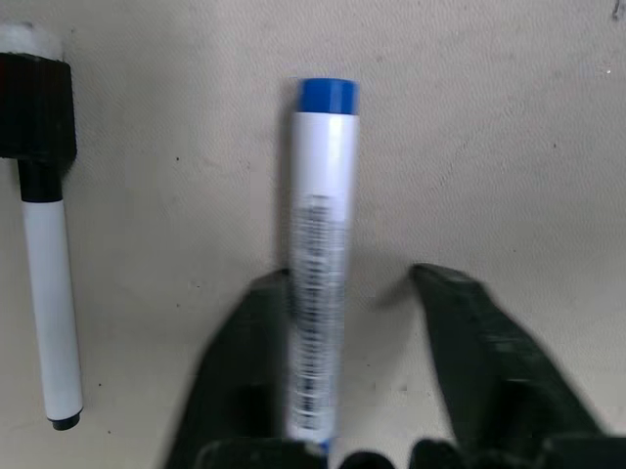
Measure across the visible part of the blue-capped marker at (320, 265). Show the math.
Actual size ≈ 1.5 cm
Endpoints: (289, 264), (345, 267)
Size in the image = sqrt((345 - 289)^2 + (267 - 264)^2) = 56 px
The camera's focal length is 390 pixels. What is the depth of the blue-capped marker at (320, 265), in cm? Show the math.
Distance from the camera = focal length * actual size / size in the image = 390 * 1.5 / 56 = 10.4 cm
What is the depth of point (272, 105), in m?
0.097
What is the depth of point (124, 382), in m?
0.125
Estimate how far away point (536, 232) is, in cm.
10.7
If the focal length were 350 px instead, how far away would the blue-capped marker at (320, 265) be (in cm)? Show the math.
Distance from the camera = focal length * actual size / size in the image = 350 * 1.5 / 56 = 9.4 cm
